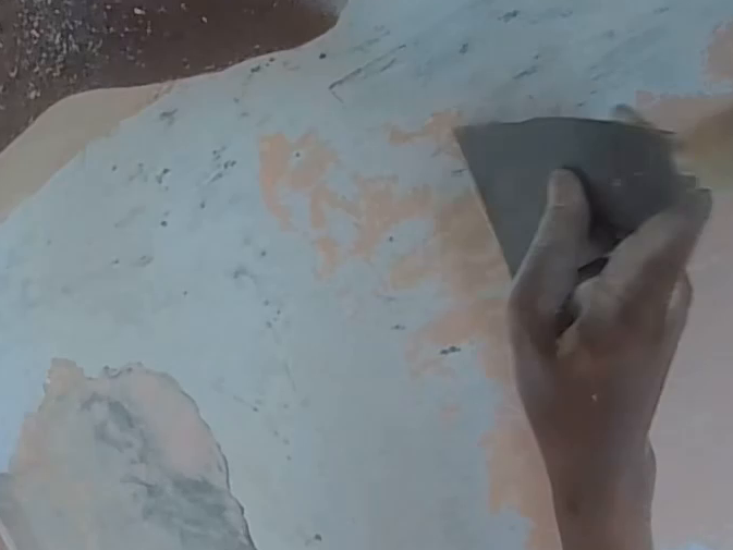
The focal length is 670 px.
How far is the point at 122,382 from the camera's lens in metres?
0.387

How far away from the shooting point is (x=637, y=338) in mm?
205

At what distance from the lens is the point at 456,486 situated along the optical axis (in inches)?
13.00

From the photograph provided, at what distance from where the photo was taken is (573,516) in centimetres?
24.4

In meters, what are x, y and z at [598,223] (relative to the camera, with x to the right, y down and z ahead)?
(0.083, -0.022, 0.230)

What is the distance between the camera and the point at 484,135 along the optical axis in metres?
0.271

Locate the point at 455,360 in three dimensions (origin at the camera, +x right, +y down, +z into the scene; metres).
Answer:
(0.042, 0.039, 0.316)

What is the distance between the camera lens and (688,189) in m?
0.186

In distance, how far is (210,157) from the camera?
0.327 metres

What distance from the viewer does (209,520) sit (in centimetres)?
39.3

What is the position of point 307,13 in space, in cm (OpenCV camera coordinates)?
(-1.2, -7.1, 17.2)

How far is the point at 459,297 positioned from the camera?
30.8 cm
